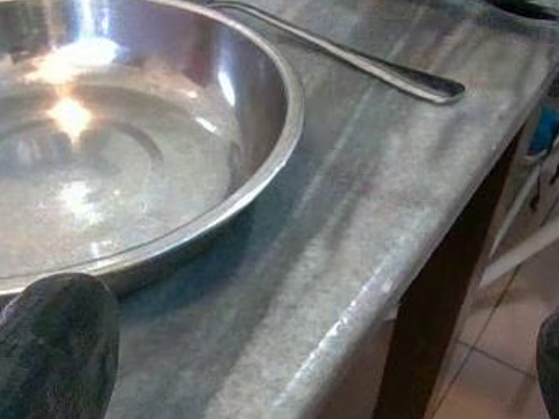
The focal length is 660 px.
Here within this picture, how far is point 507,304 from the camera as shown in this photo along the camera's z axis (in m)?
1.128

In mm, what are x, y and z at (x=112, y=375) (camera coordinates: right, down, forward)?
(-26, 26, 101)

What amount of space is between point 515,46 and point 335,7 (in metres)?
0.088

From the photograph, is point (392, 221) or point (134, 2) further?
point (134, 2)

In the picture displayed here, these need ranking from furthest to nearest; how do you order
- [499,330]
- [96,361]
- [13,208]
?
[499,330], [13,208], [96,361]

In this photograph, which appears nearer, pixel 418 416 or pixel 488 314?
pixel 418 416

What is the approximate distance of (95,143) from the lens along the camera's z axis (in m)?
0.239

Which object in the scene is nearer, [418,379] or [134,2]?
[134,2]

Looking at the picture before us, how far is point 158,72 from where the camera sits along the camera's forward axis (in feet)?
0.845

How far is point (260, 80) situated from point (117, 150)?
0.056 meters

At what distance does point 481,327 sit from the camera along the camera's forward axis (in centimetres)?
108.7

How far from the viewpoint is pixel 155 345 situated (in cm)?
17.4

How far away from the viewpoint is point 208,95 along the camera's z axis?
24.9 centimetres

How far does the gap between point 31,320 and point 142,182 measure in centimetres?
14.8

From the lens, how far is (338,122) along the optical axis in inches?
10.09

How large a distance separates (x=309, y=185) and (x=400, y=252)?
0.132 ft

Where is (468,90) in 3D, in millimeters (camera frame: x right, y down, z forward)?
(78, -49, 279)

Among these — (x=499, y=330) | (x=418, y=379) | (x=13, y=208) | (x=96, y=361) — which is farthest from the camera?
(x=499, y=330)

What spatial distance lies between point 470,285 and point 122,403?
51.0 centimetres

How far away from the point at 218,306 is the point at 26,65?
5.10 inches

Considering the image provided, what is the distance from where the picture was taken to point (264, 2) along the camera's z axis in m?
0.335

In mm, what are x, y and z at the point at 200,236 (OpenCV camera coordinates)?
(-19, 7, 164)

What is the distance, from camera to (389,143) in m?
0.248
